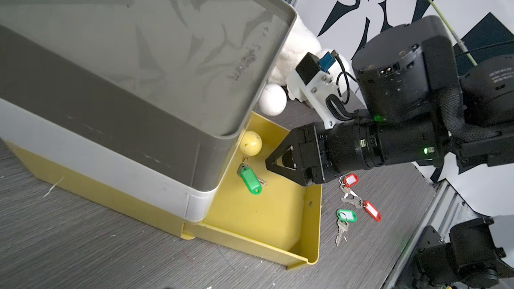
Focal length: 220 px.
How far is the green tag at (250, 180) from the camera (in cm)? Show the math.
Actual size: about 5.3 cm
Endpoints: (241, 165), (259, 193)
Size in pixels = sqrt((259 - 241)^2 + (193 - 165)^2) = 33 px
Depth = focal length * actual size / size in pixels = 220 * 5.3 / 33 = 35.3 cm
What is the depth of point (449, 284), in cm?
42.1
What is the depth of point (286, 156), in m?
0.30
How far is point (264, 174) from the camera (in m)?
0.40
